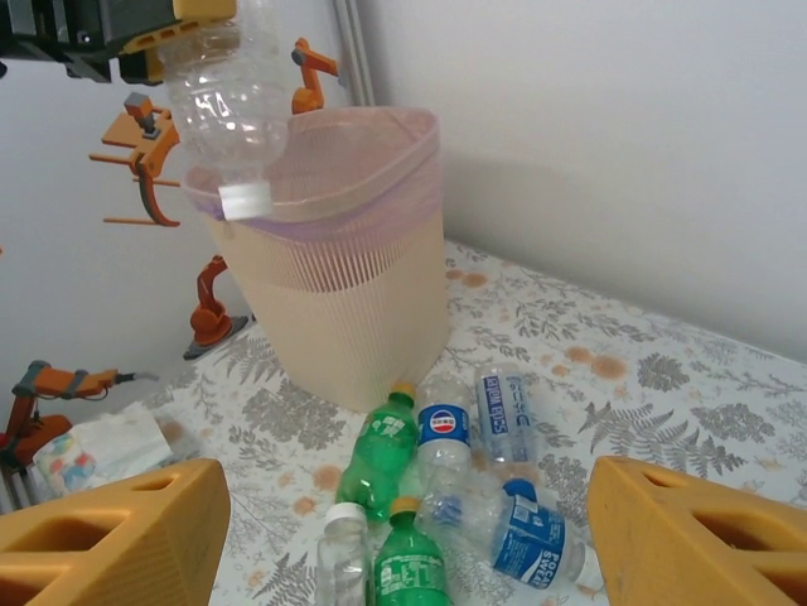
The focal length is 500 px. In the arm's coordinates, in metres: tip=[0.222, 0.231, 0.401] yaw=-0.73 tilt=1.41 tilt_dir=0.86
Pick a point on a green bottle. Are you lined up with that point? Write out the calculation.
Green bottle: pixel (410, 568)
Going straight down, the gripper lands: below the image
Error right in the image ≈ -0.048 m
Error up in the image ≈ 0.145 m
Image right, in the arm's axes = (cos(yaw), sin(yaw)) = (cos(-0.73), sin(-0.73)) = (0.745, -0.667)
Image up, in the arm's axes = (-sin(yaw), cos(yaw)) = (0.667, 0.745)
Move = error right × image right + error up × image up = -0.048 × (0.745, -0.667) + 0.145 × (0.667, 0.745) = (0.061, 0.140) m
Goal = tip + move = (0.222, 0.231) + (0.061, 0.140) = (0.283, 0.371) m
Distance to move = √(0.061² + 0.140²) = 0.153 m
Lined up (within 0.02 m)? 0.153 ≥ 0.02, so no
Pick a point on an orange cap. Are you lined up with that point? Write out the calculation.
Orange cap: pixel (405, 504)
Going straight down, the gripper lands: below the image
Error right in the image ≈ -0.053 m
Error up in the image ≈ 0.213 m
Image right, in the arm's axes = (cos(yaw), sin(yaw)) = (cos(-0.73), sin(-0.73)) = (0.745, -0.667)
Image up, in the arm's axes = (-sin(yaw), cos(yaw)) = (0.667, 0.745)
Move = error right × image right + error up × image up = -0.053 × (0.745, -0.667) + 0.213 × (0.667, 0.745) = (0.103, 0.194) m
Goal = tip + move = (0.222, 0.231) + (0.103, 0.194) = (0.325, 0.425) m
Distance to move = √(0.103² + 0.194²) = 0.220 m
Lined up (within 0.02 m)? 0.220 ≥ 0.02, so no
